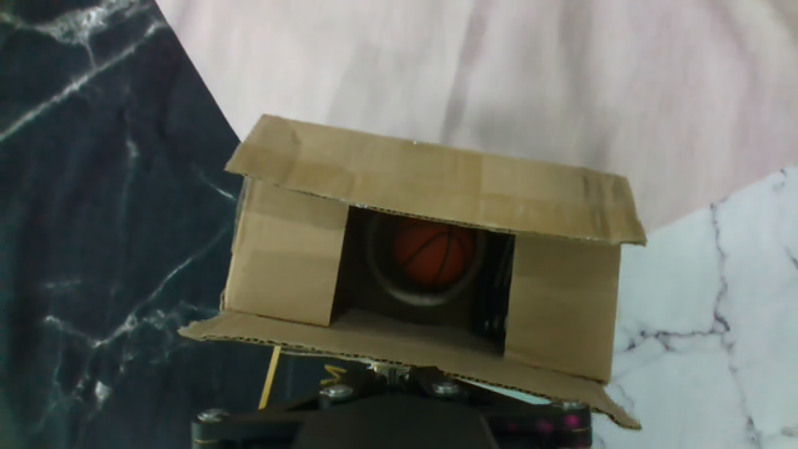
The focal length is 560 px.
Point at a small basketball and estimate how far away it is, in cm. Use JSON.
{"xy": [433, 245], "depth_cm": 38.4}
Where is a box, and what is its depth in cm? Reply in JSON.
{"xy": [326, 172], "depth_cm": 28.9}
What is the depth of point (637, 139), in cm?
44.3
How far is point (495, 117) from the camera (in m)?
0.447
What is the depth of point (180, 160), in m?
0.450
